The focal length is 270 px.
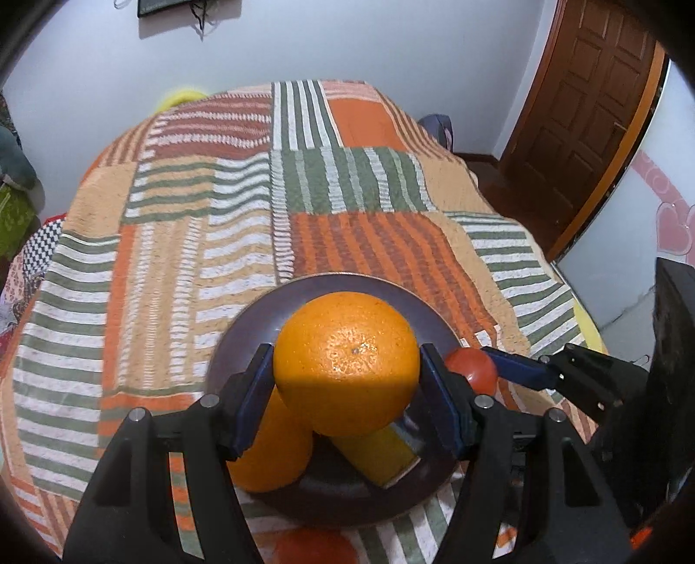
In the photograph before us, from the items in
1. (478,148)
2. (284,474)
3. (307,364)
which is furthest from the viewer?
(478,148)

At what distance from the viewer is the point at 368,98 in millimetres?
454

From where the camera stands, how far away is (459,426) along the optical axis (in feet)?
0.218

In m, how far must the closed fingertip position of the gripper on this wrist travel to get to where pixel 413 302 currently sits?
0.097

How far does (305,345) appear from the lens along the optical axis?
94 millimetres

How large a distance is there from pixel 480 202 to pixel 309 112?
0.329 metres

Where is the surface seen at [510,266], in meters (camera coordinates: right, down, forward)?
(0.200, -0.016, 0.287)

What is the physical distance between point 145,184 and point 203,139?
105 millimetres

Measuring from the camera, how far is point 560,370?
0.384 feet

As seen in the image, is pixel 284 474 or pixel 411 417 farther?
pixel 411 417

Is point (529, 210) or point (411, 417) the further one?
point (529, 210)

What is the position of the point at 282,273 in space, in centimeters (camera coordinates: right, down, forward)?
(-5.9, -0.5, 23.3)

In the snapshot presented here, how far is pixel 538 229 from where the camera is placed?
1.451m

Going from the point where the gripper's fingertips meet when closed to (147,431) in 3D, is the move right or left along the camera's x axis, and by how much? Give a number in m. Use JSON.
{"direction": "left", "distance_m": 0.059}

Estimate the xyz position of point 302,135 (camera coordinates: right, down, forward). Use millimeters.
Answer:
(-71, -220, 359)

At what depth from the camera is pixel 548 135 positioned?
1.253m

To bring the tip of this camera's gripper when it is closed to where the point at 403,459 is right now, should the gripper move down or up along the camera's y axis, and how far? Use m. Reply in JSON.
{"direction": "down", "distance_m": 0.069}

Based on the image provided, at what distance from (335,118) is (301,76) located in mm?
810

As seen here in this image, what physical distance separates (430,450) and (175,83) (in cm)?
128.0

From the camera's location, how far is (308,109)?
1.304ft

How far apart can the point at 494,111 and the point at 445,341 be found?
199.8 cm

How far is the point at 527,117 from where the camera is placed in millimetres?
1336

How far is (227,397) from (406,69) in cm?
149.0

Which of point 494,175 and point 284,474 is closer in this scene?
point 284,474

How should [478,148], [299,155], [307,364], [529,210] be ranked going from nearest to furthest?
[307,364] < [299,155] < [529,210] < [478,148]

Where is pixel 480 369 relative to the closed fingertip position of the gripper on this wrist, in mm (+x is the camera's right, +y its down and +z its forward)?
(75, 17, 2)

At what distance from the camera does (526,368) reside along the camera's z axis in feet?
0.428
